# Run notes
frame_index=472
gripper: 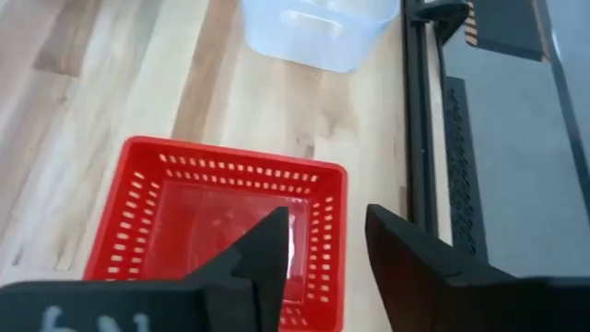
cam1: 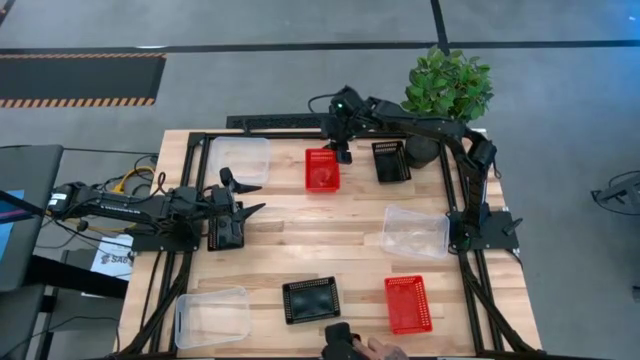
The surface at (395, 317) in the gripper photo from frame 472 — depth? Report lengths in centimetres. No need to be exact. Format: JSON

{"value_cm": 8}

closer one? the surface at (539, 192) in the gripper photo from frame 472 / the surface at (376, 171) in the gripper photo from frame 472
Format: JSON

{"value": "surface at (376, 171) in the gripper photo from frame 472"}

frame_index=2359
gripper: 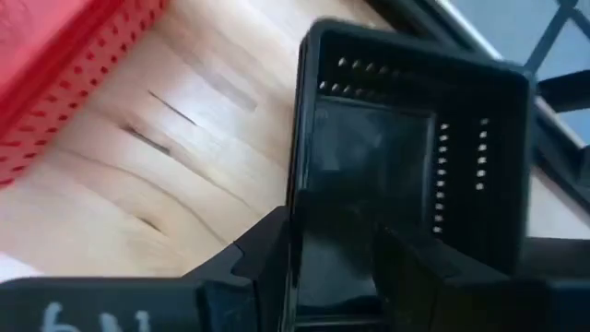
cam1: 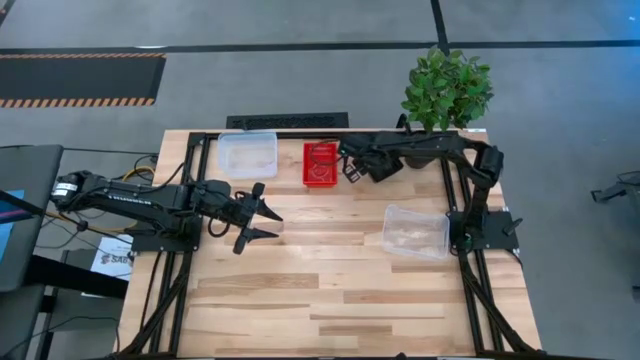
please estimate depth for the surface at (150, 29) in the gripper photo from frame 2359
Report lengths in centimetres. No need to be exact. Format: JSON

{"value_cm": 16}

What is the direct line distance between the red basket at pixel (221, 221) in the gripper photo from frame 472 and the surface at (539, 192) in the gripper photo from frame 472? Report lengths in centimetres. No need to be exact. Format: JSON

{"value_cm": 164}

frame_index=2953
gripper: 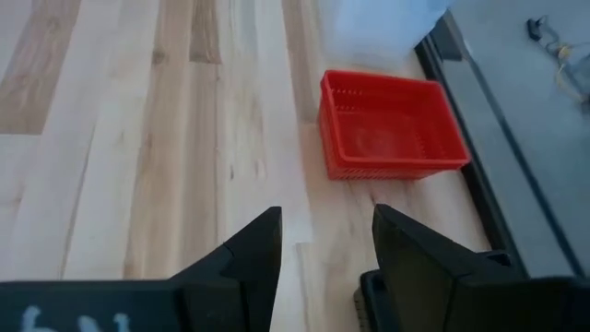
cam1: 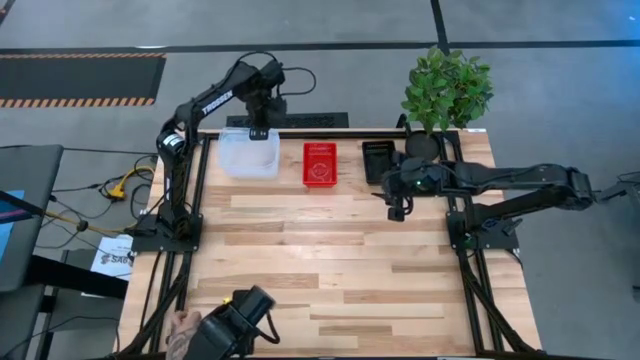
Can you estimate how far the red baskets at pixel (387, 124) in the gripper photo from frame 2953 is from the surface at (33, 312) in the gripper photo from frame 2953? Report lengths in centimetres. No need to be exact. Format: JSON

{"value_cm": 40}

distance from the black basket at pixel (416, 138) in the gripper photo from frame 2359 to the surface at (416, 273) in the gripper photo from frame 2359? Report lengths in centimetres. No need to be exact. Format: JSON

{"value_cm": 11}

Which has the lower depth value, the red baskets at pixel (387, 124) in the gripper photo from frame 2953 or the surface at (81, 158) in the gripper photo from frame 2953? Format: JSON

{"value": "surface at (81, 158) in the gripper photo from frame 2953"}

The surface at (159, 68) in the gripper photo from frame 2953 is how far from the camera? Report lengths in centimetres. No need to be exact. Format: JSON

{"value_cm": 36}

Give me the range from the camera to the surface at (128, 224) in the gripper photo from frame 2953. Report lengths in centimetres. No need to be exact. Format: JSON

{"value_cm": 27}

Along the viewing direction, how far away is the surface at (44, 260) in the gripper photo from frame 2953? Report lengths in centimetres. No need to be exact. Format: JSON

{"value_cm": 25}

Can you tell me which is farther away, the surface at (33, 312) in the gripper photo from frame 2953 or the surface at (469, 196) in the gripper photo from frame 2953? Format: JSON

{"value": "surface at (469, 196) in the gripper photo from frame 2953"}

